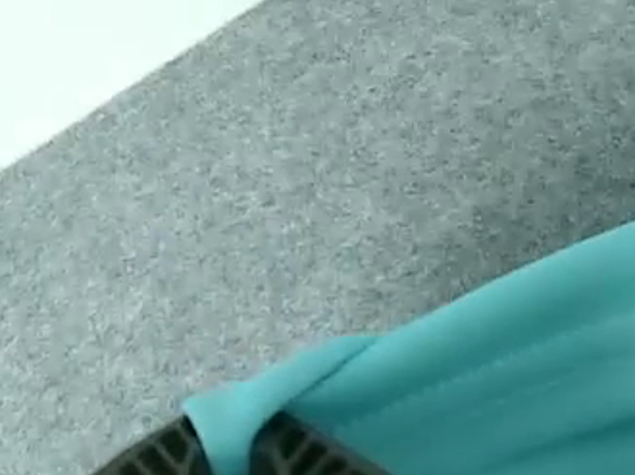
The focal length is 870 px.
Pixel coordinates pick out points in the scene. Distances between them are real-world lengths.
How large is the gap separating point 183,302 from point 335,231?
0.078 m

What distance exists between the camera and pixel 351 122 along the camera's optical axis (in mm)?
412

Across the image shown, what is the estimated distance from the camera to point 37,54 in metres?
0.423

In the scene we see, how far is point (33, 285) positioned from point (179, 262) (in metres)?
0.079

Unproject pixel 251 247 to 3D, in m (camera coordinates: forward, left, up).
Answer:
(0.402, 0.031, -0.004)

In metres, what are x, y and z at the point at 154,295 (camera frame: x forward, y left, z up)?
(0.407, 0.077, -0.027)

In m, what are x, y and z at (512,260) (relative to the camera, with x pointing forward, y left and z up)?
(0.363, -0.081, -0.010)

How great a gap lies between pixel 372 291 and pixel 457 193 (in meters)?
0.057

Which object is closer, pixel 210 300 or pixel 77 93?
pixel 210 300

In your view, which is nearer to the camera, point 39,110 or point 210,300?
point 210,300

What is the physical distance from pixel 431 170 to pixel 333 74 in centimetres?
7.4

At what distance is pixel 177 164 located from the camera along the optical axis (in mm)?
432

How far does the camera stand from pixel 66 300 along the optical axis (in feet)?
1.377

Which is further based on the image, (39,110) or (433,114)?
(39,110)

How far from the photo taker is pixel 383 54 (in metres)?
0.422

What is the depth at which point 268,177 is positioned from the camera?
0.414 meters

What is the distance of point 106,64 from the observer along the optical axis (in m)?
0.446

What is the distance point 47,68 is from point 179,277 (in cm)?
12.7

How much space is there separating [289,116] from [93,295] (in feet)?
0.422

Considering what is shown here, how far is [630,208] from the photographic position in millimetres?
358

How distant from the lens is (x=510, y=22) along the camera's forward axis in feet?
1.338
